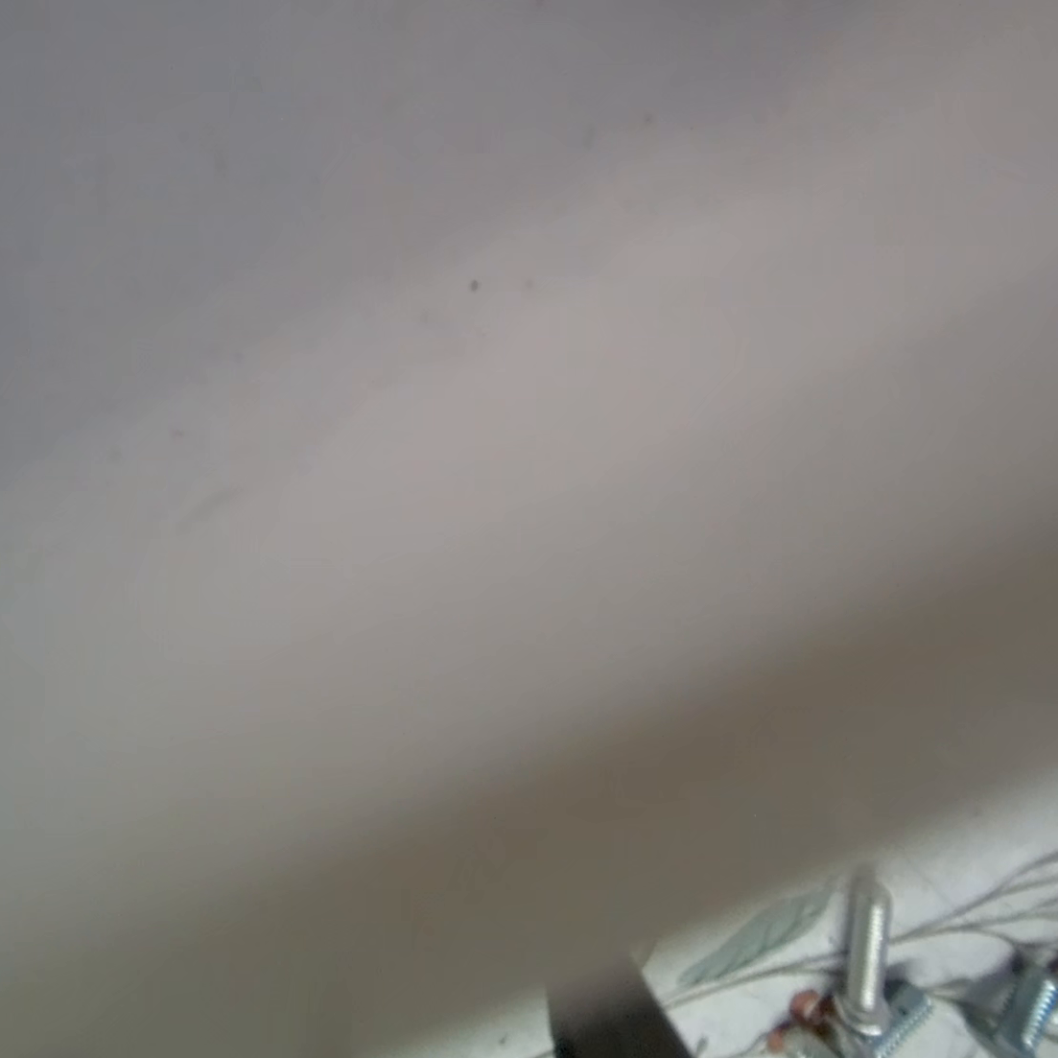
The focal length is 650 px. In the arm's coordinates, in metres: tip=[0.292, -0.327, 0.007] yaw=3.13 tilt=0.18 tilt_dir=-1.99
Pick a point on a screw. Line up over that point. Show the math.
Screw: pixel (860, 1000)
Spot straight below the gripper: (465, 919)
Offset right in the picture ≈ 0.064 m
Offset up in the picture ≈ -0.017 m
Picture right, in the arm's axes = (cos(yaw), sin(yaw)) = (cos(3.13), sin(3.13)) = (-1.000, 0.012)
Picture up, in the arm's axes = (-sin(yaw), cos(yaw)) = (-0.012, -1.000)
Move = offset right × picture right + offset up × picture up = 0.064 × (-1.000, 0.012) + (-0.017) × (-0.012, -1.000) = (-0.064, 0.018) m
New position = tip + move = (0.292, -0.327) + (-0.064, 0.018) = (0.228, -0.309) m
Length of the move = √((-0.064)² + 0.018²) = 0.066 m
Lined up already (within 0.02 m)? 0.066 ≥ 0.02, so no
